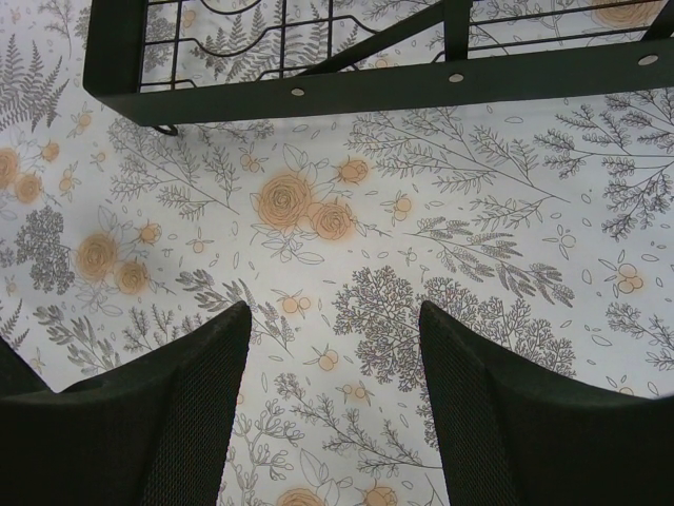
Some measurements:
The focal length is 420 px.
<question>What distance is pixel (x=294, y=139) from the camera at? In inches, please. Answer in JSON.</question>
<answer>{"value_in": 12.4}</answer>
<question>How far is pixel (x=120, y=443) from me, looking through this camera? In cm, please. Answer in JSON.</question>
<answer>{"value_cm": 6.1}</answer>
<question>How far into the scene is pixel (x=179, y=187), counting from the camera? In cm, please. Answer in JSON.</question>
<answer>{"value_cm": 33.4}</answer>
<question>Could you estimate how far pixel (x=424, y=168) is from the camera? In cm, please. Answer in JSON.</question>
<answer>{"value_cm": 28.6}</answer>
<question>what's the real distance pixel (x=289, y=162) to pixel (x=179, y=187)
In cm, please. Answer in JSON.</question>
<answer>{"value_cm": 9.5}</answer>
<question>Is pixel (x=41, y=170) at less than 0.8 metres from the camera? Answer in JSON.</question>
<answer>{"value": true}</answer>
